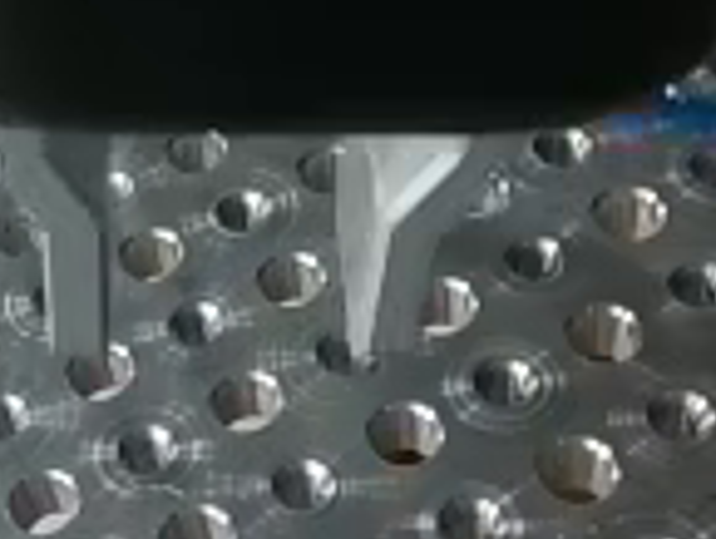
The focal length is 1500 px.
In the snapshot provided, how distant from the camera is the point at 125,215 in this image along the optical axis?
210 mm

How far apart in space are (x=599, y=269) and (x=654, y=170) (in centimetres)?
1.9

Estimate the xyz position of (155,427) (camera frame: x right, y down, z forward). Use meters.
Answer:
(-0.025, 0.020, 0.188)

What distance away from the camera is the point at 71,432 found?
7.40 inches

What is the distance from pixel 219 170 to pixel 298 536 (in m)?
0.060

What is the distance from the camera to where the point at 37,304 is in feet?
0.660

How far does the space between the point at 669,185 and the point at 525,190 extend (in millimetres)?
18

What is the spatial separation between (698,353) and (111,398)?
2.86 inches

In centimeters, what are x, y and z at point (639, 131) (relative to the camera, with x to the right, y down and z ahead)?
(3.8, -1.9, 21.4)

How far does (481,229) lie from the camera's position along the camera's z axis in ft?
0.674

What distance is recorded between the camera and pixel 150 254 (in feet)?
0.675

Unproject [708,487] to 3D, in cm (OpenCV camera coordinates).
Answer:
(3.9, 2.5, 18.0)

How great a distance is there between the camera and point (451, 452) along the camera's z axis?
7.24 inches

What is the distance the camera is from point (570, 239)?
204 mm

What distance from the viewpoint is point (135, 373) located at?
0.193 m

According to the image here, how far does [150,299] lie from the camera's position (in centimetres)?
20.1
